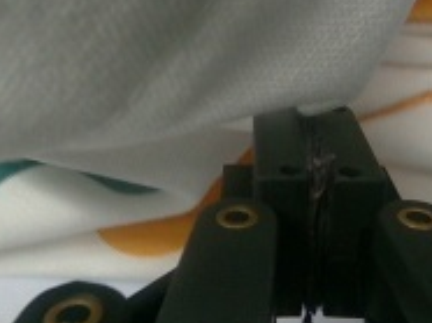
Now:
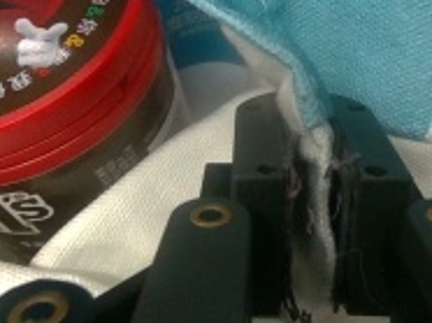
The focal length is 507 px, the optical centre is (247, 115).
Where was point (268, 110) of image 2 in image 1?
on the gripper
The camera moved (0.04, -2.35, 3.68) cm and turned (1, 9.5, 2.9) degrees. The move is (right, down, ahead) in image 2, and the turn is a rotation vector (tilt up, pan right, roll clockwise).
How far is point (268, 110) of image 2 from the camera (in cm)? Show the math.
Same point in image 1: it moves with the camera, so can't triangulate
Depth ≈ 9.3 cm
